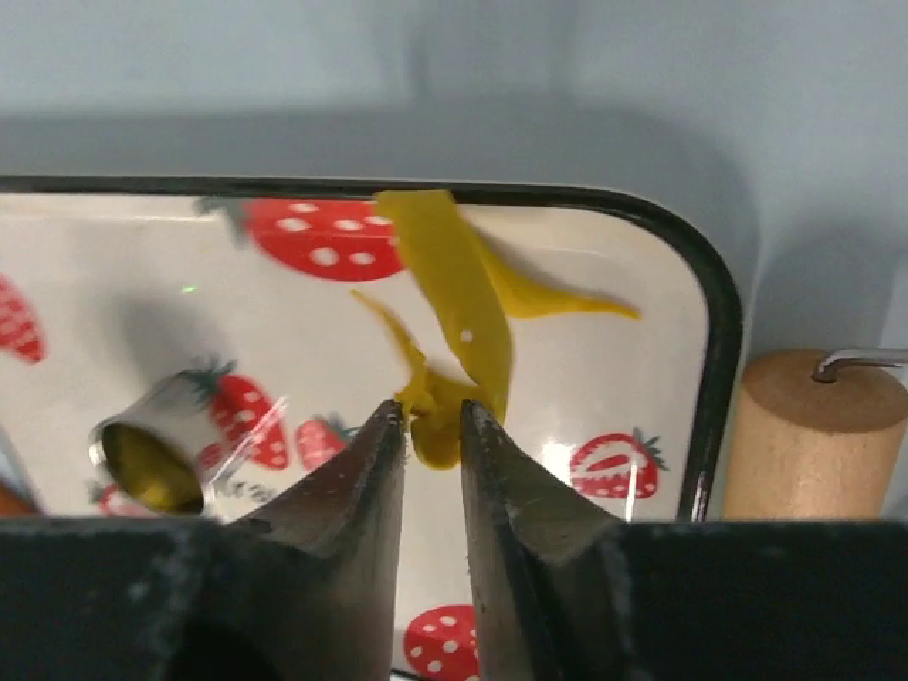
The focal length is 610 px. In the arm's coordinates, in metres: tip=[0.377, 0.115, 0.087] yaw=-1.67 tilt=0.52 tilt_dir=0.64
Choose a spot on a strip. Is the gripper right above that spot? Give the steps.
Strip: at (458, 305)
Going straight down, the gripper lands at: (431, 413)
Offset right in the picture ≈ 0.003 m
Offset up in the picture ≈ 0.023 m
Picture right, in the arm's axes = (cos(yaw), sin(yaw)) = (cos(-1.67), sin(-1.67)) = (-0.099, -0.995)
Picture up, in the arm's axes = (-sin(yaw), cos(yaw)) = (0.995, -0.099)
Move = offset right × picture right + offset up × picture up = 0.003 × (-0.099, -0.995) + 0.023 × (0.995, -0.099) = (0.023, -0.005) m
New position = tip + move = (0.377, 0.115) + (0.023, -0.005) = (0.400, 0.110) m
Length of the move = √(0.023² + (-0.005)²) = 0.024 m
Lined up (within 0.02 m)? 0.024 ≥ 0.02, so no
